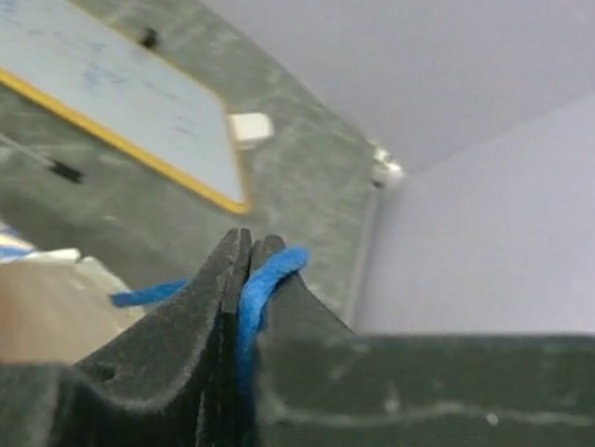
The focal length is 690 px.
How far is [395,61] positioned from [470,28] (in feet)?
0.298

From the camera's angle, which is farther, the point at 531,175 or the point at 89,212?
the point at 531,175

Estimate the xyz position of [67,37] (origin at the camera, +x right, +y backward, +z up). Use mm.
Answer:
(-179, -516, 144)

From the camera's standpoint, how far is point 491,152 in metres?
0.760

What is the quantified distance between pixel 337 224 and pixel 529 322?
0.235 meters

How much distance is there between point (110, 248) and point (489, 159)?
0.419m

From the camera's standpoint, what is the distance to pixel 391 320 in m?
0.742

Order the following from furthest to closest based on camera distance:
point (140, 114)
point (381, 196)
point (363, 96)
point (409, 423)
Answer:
point (381, 196), point (363, 96), point (140, 114), point (409, 423)

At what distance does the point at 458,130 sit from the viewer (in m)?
0.779

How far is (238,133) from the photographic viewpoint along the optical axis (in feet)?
2.135

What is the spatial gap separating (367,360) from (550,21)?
0.668 meters

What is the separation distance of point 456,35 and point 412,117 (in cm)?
12.9

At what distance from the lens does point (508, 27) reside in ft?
2.133

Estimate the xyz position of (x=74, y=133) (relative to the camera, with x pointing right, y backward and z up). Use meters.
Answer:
(-0.194, -0.585, 0.078)

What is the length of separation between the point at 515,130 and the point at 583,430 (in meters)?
0.750

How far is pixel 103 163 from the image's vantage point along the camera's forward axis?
595 millimetres

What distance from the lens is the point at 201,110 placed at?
0.596 m

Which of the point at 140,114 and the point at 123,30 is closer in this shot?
the point at 140,114

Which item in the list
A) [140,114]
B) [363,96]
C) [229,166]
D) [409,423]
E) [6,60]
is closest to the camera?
[409,423]

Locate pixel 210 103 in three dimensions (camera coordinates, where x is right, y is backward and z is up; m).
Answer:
(-0.080, -0.622, 0.110)

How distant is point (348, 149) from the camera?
2.647ft

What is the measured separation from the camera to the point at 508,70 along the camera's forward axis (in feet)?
2.275

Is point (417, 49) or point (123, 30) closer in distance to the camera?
point (123, 30)
